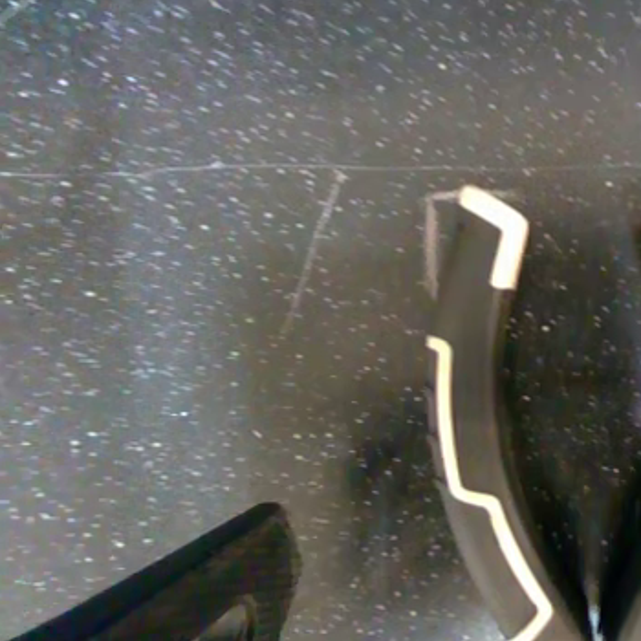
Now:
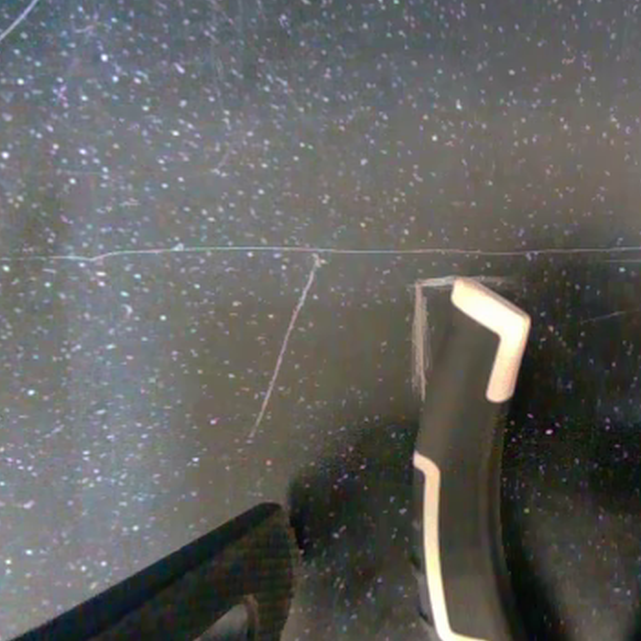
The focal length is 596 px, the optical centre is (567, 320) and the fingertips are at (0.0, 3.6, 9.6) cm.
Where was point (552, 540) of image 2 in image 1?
[549, 424]
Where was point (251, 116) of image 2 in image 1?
[280, 47]
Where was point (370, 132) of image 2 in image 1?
[385, 62]
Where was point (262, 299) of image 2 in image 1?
[291, 211]
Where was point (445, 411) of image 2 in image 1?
[456, 297]
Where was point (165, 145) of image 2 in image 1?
[204, 73]
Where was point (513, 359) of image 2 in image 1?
[514, 253]
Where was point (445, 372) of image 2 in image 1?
[455, 264]
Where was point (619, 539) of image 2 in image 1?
[608, 423]
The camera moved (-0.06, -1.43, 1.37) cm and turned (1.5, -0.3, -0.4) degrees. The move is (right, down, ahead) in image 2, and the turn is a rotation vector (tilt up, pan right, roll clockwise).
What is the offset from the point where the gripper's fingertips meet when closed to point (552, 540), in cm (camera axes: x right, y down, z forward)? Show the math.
In image 1: (549, 424)
Lens distortion: small
Without the rotation = (549, 424) rotated by (-1.5, 0.3, 0.4) degrees = (551, 440)
Disparity in y = 440 - 540 = -100 px
Pixels from centre = 440 - 320 = 120 px
Depth = (focal length * move down - pixels from centre * move ahead) / disparity = (596 * (-1.43) - 120 * 1.37) / (-100) = (-852.28 - 164.4) / (-100) = -1016.68 / (-100) = 10.2 cm
Right of the camera = (x - centre x) * depth / focal length = (552 - 567) * 10.2 / 596 = -0.3 cm
Down from the camera = (y - centre y) * depth / focal length = (540 - 320) * 10.2 / 596 = 3.8 cm
From the fingertips = (right, down, depth) - fingertips = (-0.3, 3.8, 10.2) - (0.0, 3.6, 9.6) = (-0.3, 0.2, 0.6) cm
Would the fingertips close on that exact spot? yes
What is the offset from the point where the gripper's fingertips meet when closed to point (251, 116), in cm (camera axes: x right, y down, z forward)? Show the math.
In image 1: (280, 47)
Lens distortion: small
Without the rotation = (280, 47) rotated by (-1.5, 0.3, 0.4) degrees = (289, 64)
Disparity in y = 64 - 116 = -52 px
Pixels from centre = 64 - 320 = -256 px
Depth = (focal length * move down - pixels from centre * move ahead) / disparity = (596 * (-1.43) - (-256) * 1.37) / (-52) = (-852.28 - (-350.72)) / (-52) = -501.56 / (-52) = 9.6 cm
Right of the camera = (x - centre x) * depth / focal length = (251 - 567) * 9.6 / 596 = -5.1 cm
Down from the camera = (y - centre y) * depth / focal length = (116 - 320) * 9.6 / 596 = -3.3 cm
From the fingertips = (right, down, depth) - fingertips = (-5.1, -3.3, 9.6) - (0.0, 3.6, 9.6) = (-5.1, -6.9, 0.0) cm
Would the fingertips close on that exact spot? no
